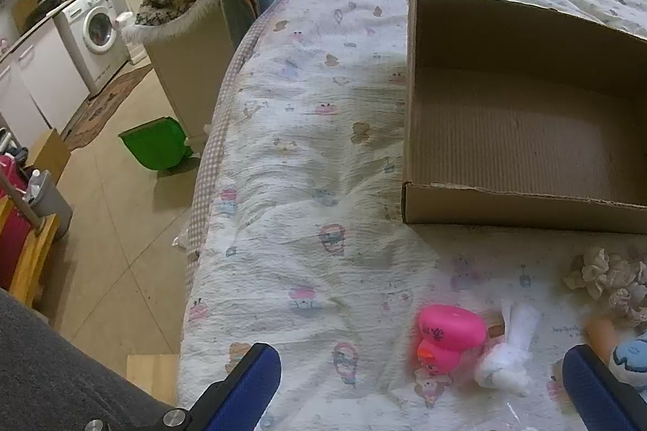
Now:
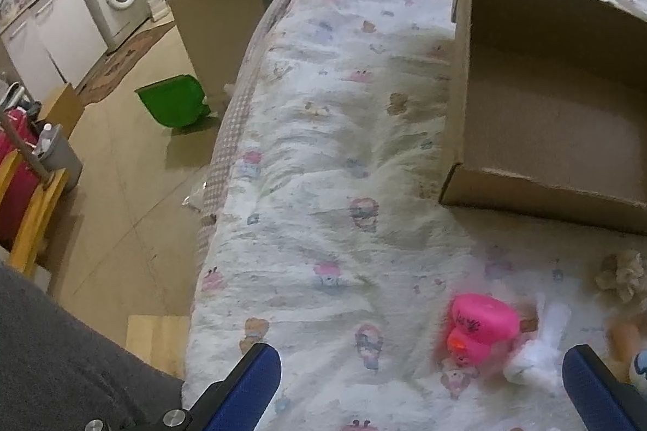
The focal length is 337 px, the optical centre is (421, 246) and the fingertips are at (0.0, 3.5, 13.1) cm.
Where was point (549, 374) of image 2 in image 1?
[518, 375]
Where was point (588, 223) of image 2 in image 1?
[553, 227]
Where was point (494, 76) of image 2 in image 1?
[450, 96]
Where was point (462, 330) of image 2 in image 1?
[429, 340]
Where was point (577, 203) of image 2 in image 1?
[540, 209]
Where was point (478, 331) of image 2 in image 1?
[443, 339]
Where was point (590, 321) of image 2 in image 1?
[563, 321]
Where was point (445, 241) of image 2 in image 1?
[410, 258]
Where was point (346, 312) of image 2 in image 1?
[322, 332]
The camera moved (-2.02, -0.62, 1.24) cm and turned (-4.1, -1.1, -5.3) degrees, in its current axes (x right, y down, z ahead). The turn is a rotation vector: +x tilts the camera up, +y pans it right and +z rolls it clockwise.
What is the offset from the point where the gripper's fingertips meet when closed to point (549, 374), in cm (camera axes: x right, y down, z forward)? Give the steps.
Match in image 1: (518, 375)
Lens distortion: too large to triangulate
Depth ~ 18.0 cm
Right of the camera ~ 7.6 cm
Down from the camera ~ 7.6 cm
Offset = (right, down, depth) - fingertips = (7.6, 7.6, 18.0) - (0.0, 3.5, 13.1) = (7.6, 4.1, 4.9) cm
Would the fingertips close on that exact spot? no
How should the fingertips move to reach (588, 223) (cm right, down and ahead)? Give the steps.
Match in image 1: (553, 227)
Lens distortion: too large to triangulate
Depth ~ 25.7 cm
Right of the camera ~ 14.0 cm
Down from the camera ~ -1.9 cm
Offset = (right, down, depth) - fingertips = (14.0, -1.9, 25.7) - (0.0, 3.5, 13.1) = (14.0, -5.4, 12.6) cm
Would the fingertips close on that exact spot? no
